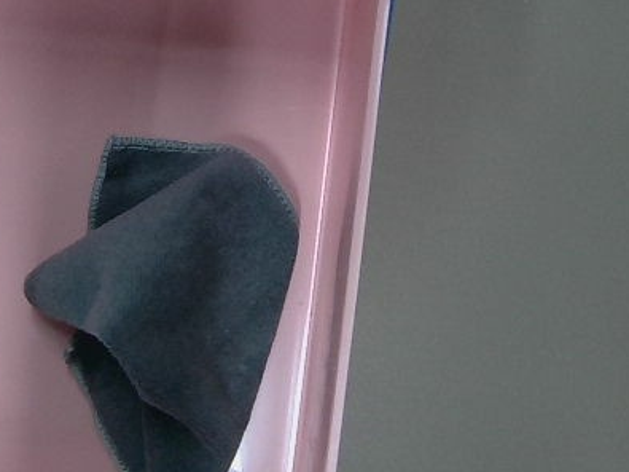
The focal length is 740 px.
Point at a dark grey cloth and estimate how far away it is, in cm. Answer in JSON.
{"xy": [175, 314], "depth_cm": 33.3}
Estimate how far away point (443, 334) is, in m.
0.370
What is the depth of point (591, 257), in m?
0.362
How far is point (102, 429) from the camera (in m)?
0.382
